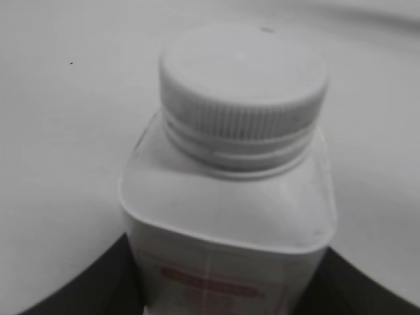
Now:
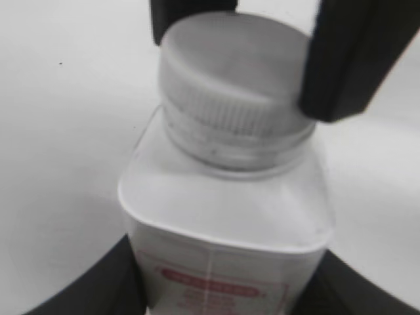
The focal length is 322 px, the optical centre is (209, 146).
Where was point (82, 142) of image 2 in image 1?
[87, 141]
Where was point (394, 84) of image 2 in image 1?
[401, 88]
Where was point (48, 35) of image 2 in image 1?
[56, 35]
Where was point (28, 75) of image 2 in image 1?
[36, 73]
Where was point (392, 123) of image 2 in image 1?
[397, 128]
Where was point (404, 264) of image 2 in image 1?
[406, 269]
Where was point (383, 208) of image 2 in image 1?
[386, 213]
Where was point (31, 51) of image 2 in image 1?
[39, 50]
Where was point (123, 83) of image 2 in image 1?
[128, 83]
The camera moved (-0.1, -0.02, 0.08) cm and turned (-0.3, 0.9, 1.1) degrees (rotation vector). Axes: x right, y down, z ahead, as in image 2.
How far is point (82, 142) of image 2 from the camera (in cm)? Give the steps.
Match in image 1: (87, 141)
Lens distortion: small
Corrected for the turn = (87, 141) rotated by (0.3, -0.9, -1.1) degrees = (81, 142)
Shift in x = 81 - 82 = -1 px, too small to triangulate
Depth by eye ≈ 20.5 cm
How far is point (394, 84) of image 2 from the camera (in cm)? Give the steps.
Match in image 1: (401, 88)
Lens distortion: small
Corrected for the turn = (401, 88) rotated by (0.3, -0.9, -1.1) degrees = (393, 83)
Shift in x = 393 - 394 = -1 px, too small to triangulate
Depth by eye ≈ 29.2 cm
